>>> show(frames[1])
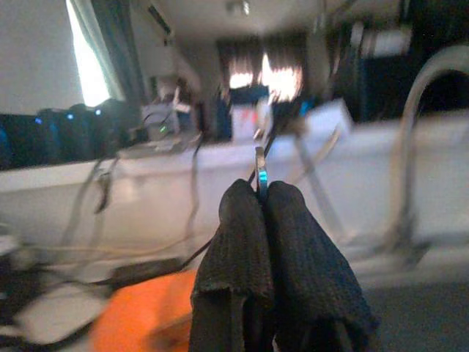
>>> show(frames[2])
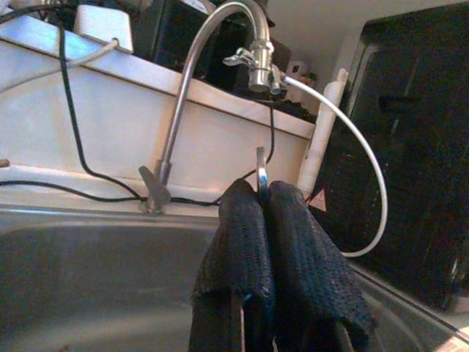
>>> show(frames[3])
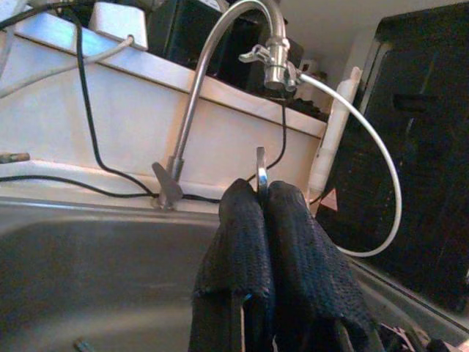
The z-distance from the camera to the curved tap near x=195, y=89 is 0.469 m.
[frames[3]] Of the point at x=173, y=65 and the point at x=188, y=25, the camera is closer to the point at x=173, y=65.
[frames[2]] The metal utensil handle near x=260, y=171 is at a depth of 0.096 m.
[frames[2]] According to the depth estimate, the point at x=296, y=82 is 0.381 m from the camera.
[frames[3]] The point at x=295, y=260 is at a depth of 0.062 m.
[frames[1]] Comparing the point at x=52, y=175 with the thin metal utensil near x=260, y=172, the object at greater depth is the point at x=52, y=175.
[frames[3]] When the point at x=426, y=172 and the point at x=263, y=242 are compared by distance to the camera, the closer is the point at x=263, y=242.
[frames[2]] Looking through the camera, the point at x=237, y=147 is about 0.630 m away.
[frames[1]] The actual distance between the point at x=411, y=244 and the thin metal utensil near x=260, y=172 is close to 0.514 m.
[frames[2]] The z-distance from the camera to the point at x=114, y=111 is 0.471 m.
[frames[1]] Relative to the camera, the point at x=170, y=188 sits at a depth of 0.539 m.
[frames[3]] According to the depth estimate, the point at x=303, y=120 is 0.665 m from the camera.
